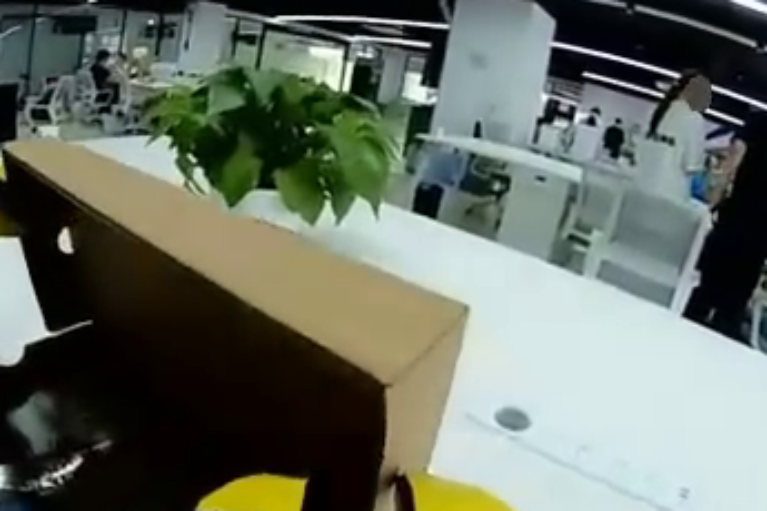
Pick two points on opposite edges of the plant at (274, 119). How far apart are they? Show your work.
Real size ≈ 15.7 cm
Endpoints: (260, 187), (285, 74)
Apparent size = √((285 − 260)² + (187 − 74)²) = 116 px
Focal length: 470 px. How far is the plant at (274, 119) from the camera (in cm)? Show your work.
Depth = focal length × real size ÷ apparent size = 470 × 15.7 ÷ 116 = 63.6 cm
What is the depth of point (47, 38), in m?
5.077
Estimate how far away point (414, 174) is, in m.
4.431
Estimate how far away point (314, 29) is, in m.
5.609
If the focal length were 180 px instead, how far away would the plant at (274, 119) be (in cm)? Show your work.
Depth = focal length × real size ÷ apparent size = 180 × 15.7 ÷ 116 = 24.4 cm
